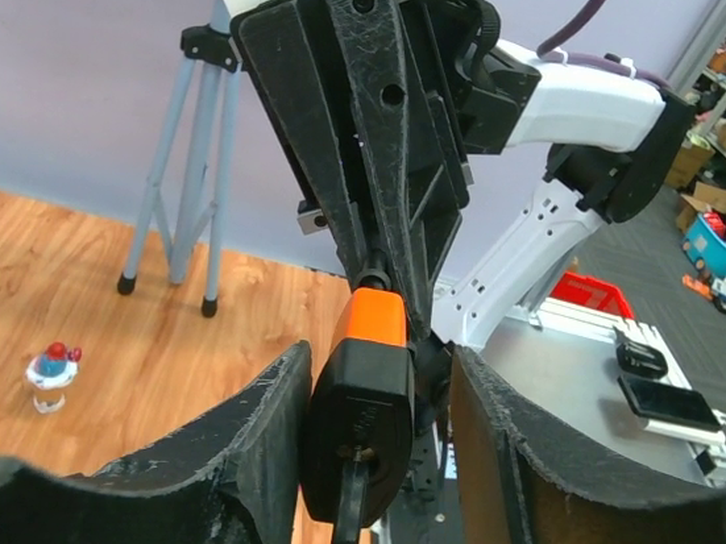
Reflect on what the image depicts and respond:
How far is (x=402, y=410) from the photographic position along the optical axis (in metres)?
0.119

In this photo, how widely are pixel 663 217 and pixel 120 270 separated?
164.81 inches

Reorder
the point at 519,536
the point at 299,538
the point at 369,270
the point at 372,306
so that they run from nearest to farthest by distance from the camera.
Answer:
the point at 519,536 → the point at 372,306 → the point at 369,270 → the point at 299,538

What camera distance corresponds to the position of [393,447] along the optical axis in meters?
0.120

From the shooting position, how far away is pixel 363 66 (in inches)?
7.51

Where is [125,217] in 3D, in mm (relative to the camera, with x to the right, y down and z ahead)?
(-350, -80, 858)

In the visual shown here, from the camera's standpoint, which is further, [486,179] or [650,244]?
[650,244]

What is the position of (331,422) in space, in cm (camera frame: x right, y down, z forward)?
(-0.7, 3.1, 11.9)

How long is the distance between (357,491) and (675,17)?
2.638ft

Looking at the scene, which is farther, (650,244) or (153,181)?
(650,244)

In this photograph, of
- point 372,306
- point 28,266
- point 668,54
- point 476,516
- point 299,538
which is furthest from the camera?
point 668,54

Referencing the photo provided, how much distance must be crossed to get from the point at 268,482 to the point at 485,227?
0.837 metres

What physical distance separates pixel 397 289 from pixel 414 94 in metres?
0.080

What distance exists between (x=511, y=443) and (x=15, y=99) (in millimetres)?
866

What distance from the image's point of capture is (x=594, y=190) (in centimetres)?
51.1

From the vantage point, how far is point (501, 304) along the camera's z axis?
1.900 feet

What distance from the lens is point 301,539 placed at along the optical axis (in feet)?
1.753

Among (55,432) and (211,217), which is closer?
(55,432)

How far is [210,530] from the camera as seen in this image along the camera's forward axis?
6.2cm

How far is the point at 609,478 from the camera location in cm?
6.6

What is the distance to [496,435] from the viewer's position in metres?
0.088

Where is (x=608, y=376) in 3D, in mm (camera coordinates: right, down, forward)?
(390, 166, 886)

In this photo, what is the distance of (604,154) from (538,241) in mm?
99
